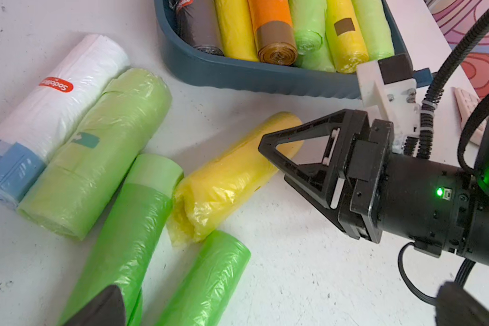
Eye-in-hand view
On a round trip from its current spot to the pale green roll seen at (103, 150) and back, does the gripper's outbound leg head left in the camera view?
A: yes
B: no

A: yes

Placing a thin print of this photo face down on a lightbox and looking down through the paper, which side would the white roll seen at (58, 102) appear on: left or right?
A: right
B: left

A: right

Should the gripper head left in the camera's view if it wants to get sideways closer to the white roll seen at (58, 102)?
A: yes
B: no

A: yes

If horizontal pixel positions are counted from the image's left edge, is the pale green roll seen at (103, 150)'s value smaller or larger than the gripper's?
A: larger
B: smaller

B: smaller

